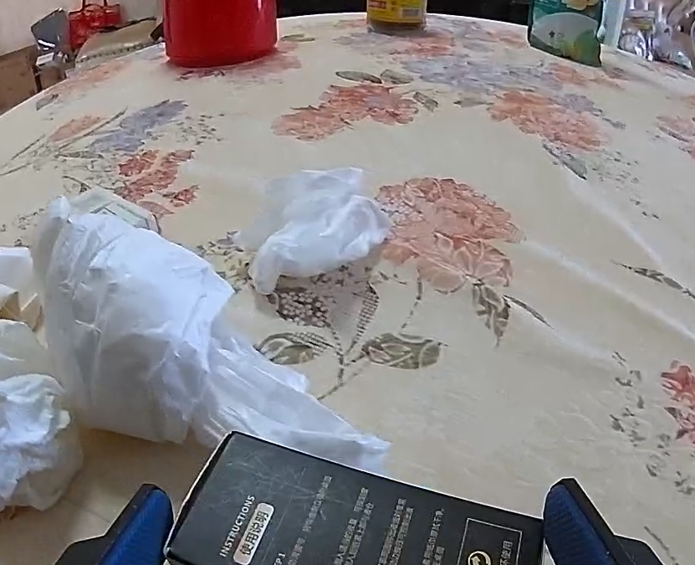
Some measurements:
From the lens, the surface at (196, 501) is about 4 inches away.
The distance from the camera to the surface at (368, 423) is 7 inches.
The depth of the surface at (247, 554) is 4 inches.
The direct distance between the surface at (68, 336) and the surface at (442, 536) works out to 5 inches.
Measured from the camera, the surface at (83, 100) is 19 inches away.
Between the surface at (106, 469) and the surface at (442, 536), the one more in the foreground is the surface at (442, 536).
From the lens, the surface at (68, 336) is about 6 inches away.
